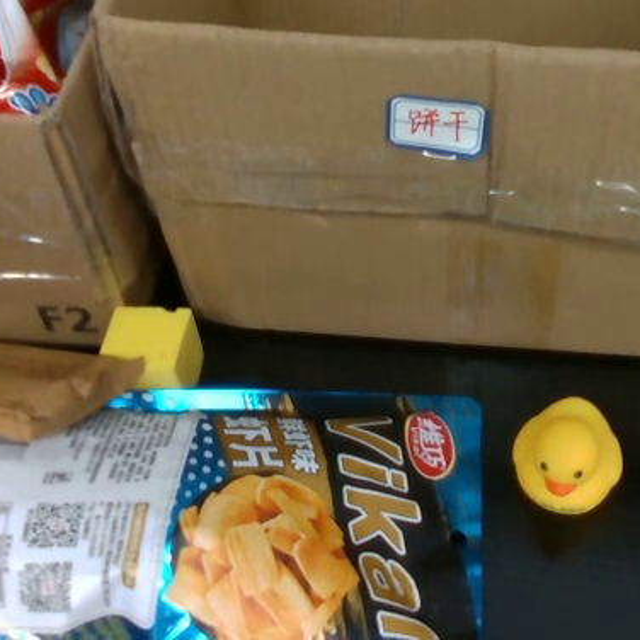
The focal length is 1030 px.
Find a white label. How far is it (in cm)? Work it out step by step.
Location: (436, 126)
Opposite edges: (388, 123), (485, 132)
Size in pixels = sqrt((485 - 388)^2 + (132 - 123)^2) = 97 px
True size ≈ 3.7 cm
Depth = focal length * true size / size in pixels = 1030 * 3.7 / 97 = 39.3 cm
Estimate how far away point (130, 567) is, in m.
0.386
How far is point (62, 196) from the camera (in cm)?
42.4
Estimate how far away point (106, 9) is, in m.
0.398
